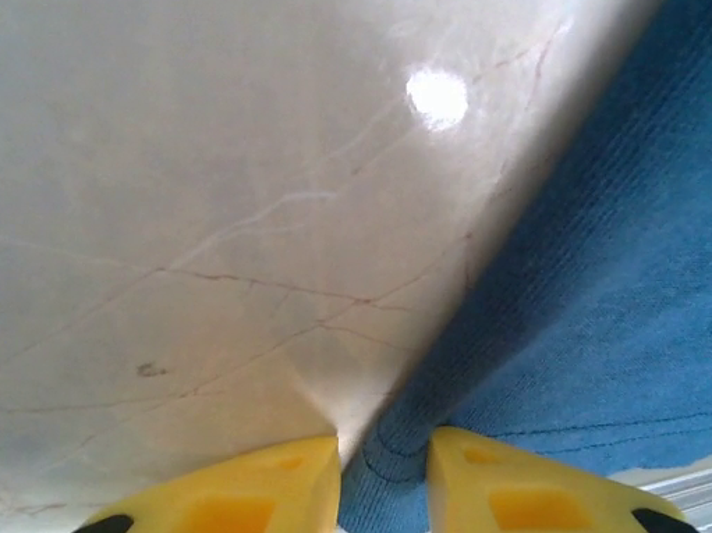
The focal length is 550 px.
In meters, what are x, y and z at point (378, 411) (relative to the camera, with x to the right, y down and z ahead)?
(0.004, 0.023, 0.086)

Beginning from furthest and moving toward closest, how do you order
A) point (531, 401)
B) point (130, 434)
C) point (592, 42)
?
point (531, 401) > point (130, 434) > point (592, 42)

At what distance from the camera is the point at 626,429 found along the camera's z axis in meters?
0.125

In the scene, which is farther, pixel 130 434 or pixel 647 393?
pixel 647 393

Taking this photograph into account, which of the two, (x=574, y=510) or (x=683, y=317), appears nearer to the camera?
(x=574, y=510)

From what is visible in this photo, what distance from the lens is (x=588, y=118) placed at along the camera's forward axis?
0.180 feet

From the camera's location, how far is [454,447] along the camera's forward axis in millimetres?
80

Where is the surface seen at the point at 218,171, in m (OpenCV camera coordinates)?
(-0.012, -0.008, 0.047)

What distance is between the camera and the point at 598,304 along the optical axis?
0.255 ft

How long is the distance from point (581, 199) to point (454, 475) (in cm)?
3.9

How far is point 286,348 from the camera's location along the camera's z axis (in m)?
0.067

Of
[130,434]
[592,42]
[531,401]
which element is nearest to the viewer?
[592,42]

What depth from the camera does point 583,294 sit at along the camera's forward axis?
0.070 meters

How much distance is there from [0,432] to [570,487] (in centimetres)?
6.8

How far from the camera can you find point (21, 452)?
66 mm

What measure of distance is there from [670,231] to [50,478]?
3.36 inches

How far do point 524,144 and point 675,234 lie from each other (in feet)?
0.095

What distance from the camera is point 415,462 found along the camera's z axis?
0.090m

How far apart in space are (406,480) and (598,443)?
58 mm

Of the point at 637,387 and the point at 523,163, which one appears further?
the point at 637,387

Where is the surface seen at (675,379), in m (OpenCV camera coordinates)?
(0.067, 0.024, 0.112)

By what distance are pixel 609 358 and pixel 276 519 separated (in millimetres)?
62

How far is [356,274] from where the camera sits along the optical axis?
2.42 inches
